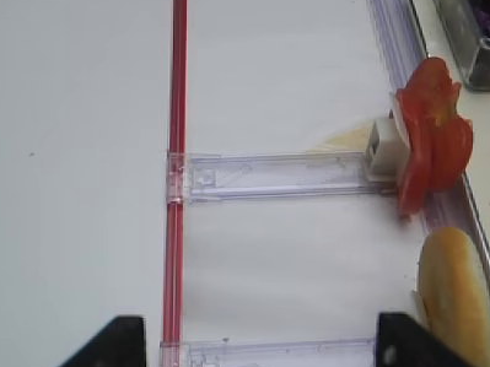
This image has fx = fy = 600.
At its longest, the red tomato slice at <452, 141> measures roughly 4.4 cm.
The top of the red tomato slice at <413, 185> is 5.3 cm above the table.
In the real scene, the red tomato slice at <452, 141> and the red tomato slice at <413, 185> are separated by 3.5 cm, point to point.
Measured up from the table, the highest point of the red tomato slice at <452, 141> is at 5.7 cm.
